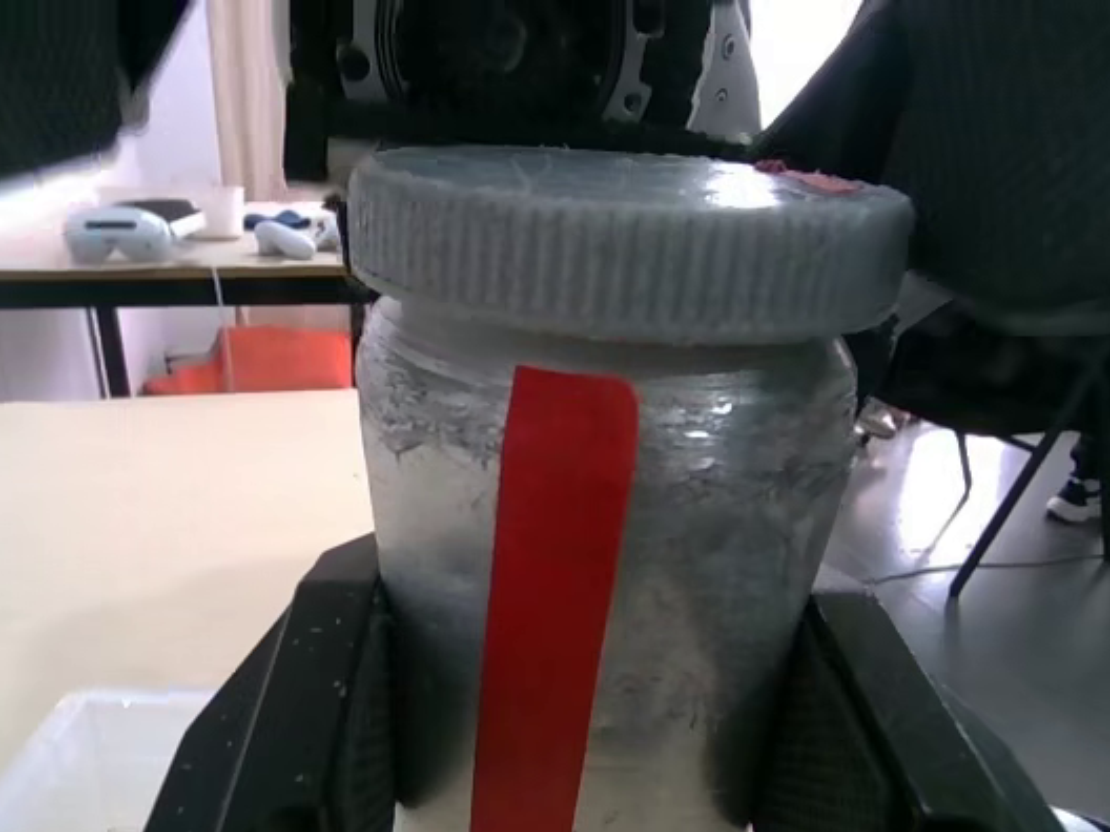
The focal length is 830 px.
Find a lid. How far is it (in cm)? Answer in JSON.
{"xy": [585, 242], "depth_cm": 5.7}
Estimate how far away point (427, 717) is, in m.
0.079
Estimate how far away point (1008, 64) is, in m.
0.064
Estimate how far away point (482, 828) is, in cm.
7.5
